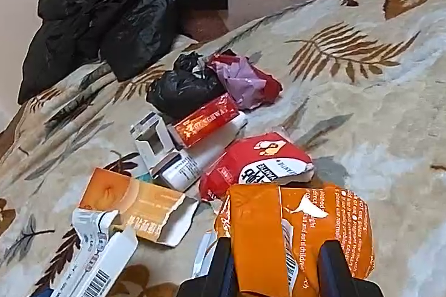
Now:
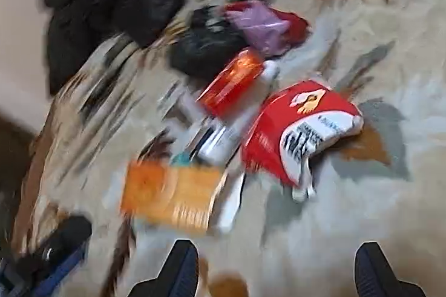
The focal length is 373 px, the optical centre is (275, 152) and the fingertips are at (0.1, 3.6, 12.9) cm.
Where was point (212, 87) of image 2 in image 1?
[187, 120]
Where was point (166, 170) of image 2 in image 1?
[130, 182]
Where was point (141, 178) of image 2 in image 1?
[104, 185]
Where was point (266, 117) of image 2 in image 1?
[229, 155]
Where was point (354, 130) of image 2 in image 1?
[305, 176]
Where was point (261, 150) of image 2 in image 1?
[221, 180]
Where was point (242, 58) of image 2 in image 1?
[220, 101]
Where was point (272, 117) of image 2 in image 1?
[234, 156]
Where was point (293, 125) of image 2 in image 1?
[253, 164]
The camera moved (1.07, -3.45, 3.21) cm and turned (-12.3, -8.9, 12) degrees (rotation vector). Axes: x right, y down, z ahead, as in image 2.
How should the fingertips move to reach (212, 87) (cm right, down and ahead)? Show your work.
Match in image 1: (187, 120)
Lens distortion: small
With the camera's turn undone = (187, 120) rotated by (12.3, 8.9, -12) degrees = (231, 52)
Disparity in y = 52 − 87 = -35 px
Pixels from centre = 52 − 152 = -100 px
Depth = (focal length × move down − pixels from centre × move ahead) ÷ disparity = (373 × (-3.45) − (-100) × 3.21) ÷ (-35) = (-1286.85 − (-321)) ÷ (-35) = -965.85 ÷ (-35) = 27.6 cm
Right of the camera ≈ -4.8 cm
Down from the camera ≈ -5.0 cm
From the fingertips = (right, down, depth) − fingertips = (-4.8, -5.0, 27.6) − (0.1, 3.6, 12.9) = (-4.9, -8.6, 14.7) cm
If I closed now, would that point be between the fingertips? no
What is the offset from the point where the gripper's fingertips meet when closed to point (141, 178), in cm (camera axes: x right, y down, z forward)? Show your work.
Match in image 1: (104, 185)
Lens distortion: too large to triangulate
Estimated depth ≈ 29.8 cm
Right of the camera ≈ -11.3 cm
Down from the camera ≈ 2.2 cm
From the fingertips = (right, down, depth) − fingertips = (-11.3, 2.2, 29.8) − (0.1, 3.6, 12.9) = (-11.4, -1.4, 16.9) cm
If I closed now, would that point be between the fingertips? no
